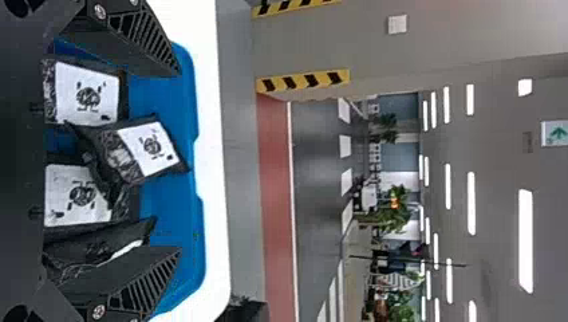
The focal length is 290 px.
1. Which has the lower depth value, the surface at column 347, row 142 or the surface at column 339, row 289?
A: the surface at column 347, row 142
B: the surface at column 339, row 289
B
2. Which has the lower depth value, the surface at column 365, row 31 or the surface at column 216, row 50?
A: the surface at column 216, row 50
B: the surface at column 365, row 31
A
3. Which has the lower depth value, the surface at column 553, row 185 or the surface at column 474, row 34?
A: the surface at column 553, row 185
B: the surface at column 474, row 34
B
